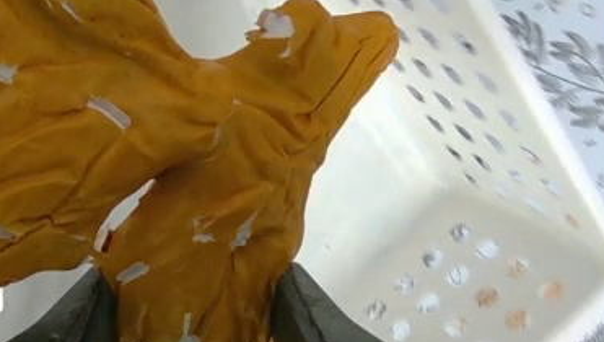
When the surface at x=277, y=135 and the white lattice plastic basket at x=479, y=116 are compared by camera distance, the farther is the white lattice plastic basket at x=479, y=116.
